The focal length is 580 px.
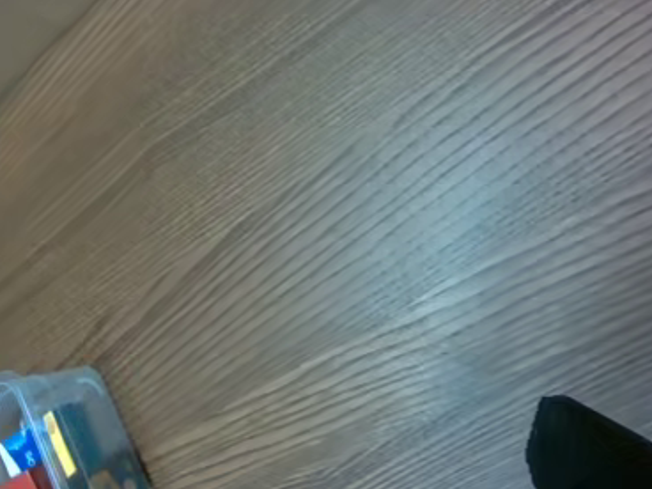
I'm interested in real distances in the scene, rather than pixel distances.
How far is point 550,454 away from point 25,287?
21.46 inches

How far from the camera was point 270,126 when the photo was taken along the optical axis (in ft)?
1.473

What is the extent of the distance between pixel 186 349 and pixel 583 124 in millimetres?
335

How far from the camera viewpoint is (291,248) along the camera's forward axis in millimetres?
445

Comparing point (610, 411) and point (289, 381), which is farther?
point (289, 381)

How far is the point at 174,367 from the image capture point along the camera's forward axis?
478mm

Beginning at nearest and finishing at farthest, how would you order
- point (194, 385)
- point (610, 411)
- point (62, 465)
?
point (610, 411)
point (62, 465)
point (194, 385)

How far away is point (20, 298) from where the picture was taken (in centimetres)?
53.4

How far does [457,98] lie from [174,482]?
37.8 cm

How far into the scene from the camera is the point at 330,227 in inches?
17.13

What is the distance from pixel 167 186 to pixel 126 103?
89mm

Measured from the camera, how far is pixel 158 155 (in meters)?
0.482

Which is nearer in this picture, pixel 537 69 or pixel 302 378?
pixel 537 69

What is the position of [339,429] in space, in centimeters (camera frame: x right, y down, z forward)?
(0.8, 13.6, 43.4)

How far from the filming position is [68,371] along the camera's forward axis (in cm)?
49.3

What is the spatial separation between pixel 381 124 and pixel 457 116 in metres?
0.053

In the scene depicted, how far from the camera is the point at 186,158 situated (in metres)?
0.473

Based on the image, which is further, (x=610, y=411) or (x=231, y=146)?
(x=231, y=146)

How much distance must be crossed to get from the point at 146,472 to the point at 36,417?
0.116 meters

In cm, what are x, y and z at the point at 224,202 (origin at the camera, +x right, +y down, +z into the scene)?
(-8.4, -3.4, 46.2)

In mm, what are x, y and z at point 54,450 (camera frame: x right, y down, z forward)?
(-205, 157, 417)

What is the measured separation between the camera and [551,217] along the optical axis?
38.9 cm

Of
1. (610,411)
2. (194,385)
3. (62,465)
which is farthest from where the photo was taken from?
(194,385)
